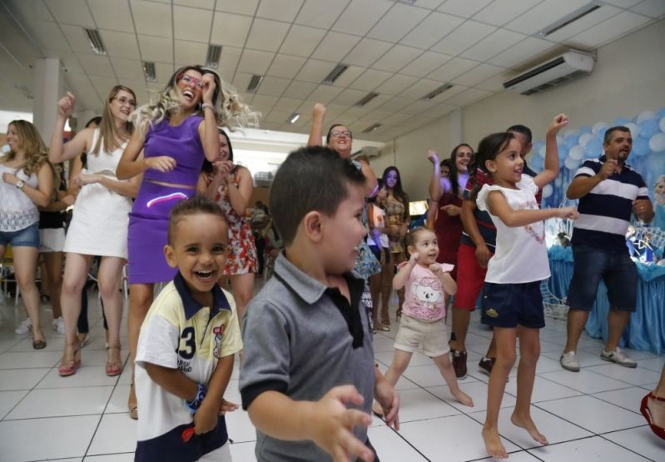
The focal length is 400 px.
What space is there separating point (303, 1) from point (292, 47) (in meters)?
1.15

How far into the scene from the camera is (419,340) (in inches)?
83.2

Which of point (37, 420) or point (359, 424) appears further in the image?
point (37, 420)

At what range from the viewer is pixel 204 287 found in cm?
107

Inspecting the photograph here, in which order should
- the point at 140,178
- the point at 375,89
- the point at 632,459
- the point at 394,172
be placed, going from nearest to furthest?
the point at 632,459 → the point at 140,178 → the point at 394,172 → the point at 375,89

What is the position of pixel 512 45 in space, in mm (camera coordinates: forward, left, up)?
(5547, -2465, 2545)

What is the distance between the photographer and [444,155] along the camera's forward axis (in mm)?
8672

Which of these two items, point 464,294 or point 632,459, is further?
point 464,294

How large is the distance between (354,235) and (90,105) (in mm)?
9498

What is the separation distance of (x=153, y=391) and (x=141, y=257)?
2.65ft

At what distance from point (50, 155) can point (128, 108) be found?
23.0 inches

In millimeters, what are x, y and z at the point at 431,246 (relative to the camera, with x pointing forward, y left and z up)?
(2156, -528, -84)

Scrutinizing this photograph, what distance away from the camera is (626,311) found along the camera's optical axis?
9.36ft

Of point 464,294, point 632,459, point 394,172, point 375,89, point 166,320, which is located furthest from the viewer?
point 375,89

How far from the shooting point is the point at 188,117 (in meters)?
1.78

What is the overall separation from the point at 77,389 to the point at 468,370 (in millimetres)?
2345

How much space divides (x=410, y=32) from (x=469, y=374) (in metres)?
4.39

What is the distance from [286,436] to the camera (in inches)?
23.8

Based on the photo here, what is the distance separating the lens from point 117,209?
226 centimetres

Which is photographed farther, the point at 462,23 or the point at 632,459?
the point at 462,23

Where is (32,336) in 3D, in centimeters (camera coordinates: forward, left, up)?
(329, 244, -86)

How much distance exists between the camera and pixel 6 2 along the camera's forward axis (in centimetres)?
480

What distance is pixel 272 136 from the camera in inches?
489
